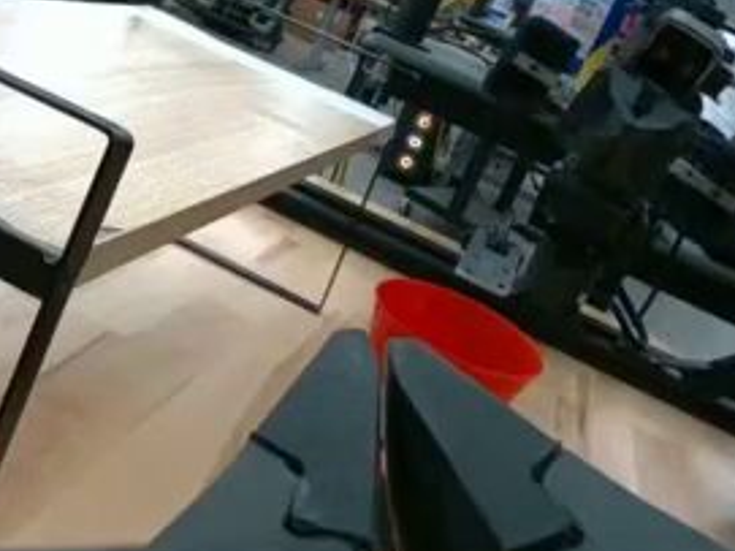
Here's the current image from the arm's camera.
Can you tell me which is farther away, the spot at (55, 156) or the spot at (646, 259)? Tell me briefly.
My answer is the spot at (646, 259).
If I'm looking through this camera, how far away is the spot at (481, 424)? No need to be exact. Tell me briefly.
The camera is 8 cm from the spot at (481, 424).
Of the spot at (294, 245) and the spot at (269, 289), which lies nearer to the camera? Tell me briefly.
The spot at (269, 289), by the look of it.
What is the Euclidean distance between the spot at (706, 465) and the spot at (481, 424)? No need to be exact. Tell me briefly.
I'd say 67 cm.
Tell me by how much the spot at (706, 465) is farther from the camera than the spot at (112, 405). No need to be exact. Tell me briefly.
The gap is 24 cm.
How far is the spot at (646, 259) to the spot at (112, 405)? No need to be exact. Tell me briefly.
My estimate is 49 cm.
